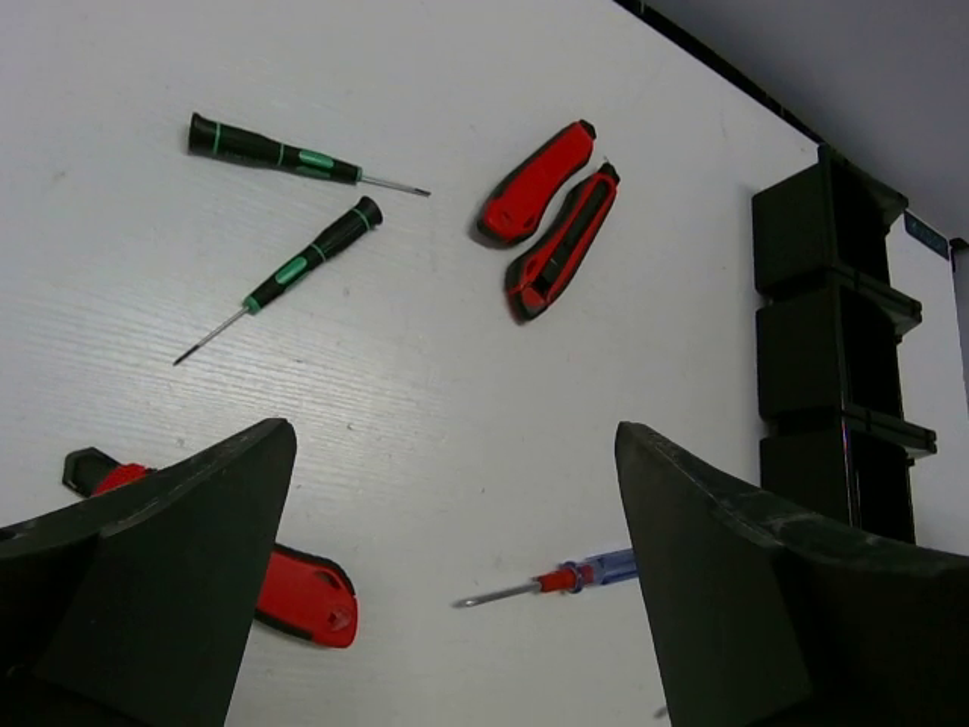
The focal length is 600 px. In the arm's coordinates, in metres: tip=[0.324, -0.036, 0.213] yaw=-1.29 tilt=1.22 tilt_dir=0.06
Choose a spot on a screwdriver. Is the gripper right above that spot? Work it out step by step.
Screwdriver: pixel (361, 218)
Where the gripper would land: (273, 489)
Error right in the picture ≈ 0.031 m
Error up in the picture ≈ 0.160 m
Picture right, in the arm's axes = (cos(yaw), sin(yaw)) = (cos(-1.29), sin(-1.29)) = (0.277, -0.961)
Picture up, in the arm's axes = (-sin(yaw), cos(yaw)) = (0.961, 0.277)
Move = error right × picture right + error up × picture up = 0.031 × (0.277, -0.961) + 0.160 × (0.961, 0.277) = (0.162, 0.015) m
Target = tip + move = (0.324, -0.036) + (0.162, 0.015) = (0.486, -0.021) m
Distance to move = √(0.162² + 0.015²) = 0.163 m
Lined up (within 0.02 m)? 0.163 ≥ 0.02, so no
